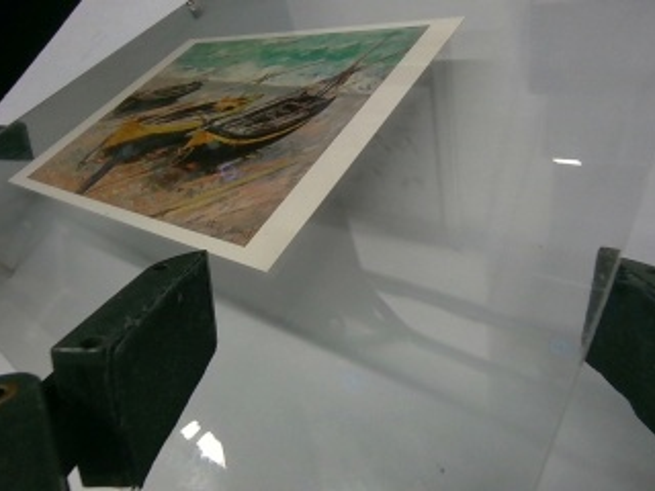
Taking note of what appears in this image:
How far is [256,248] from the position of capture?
0.123 meters

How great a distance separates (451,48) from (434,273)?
0.109m

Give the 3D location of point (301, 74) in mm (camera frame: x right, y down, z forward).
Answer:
(-11, -72, 189)

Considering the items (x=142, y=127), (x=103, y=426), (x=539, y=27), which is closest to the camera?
(x=103, y=426)

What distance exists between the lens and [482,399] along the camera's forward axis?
0.122 metres

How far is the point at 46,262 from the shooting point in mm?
285

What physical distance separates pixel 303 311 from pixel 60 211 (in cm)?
22.4

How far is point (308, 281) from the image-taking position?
6.81 inches

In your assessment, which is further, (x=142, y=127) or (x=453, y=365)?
(x=142, y=127)

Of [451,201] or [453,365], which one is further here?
[451,201]

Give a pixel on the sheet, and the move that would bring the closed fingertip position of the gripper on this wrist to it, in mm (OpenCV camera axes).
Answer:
[459,338], offset (23, 22, 22)

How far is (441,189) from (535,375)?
0.239 ft

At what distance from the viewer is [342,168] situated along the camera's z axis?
0.442 ft

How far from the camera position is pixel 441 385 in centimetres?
13.0

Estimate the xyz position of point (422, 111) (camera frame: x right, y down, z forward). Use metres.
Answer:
(0.040, -0.056, 0.184)

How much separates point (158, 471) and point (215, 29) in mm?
285

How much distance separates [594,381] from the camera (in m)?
0.110

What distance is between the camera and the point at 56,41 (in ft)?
1.652
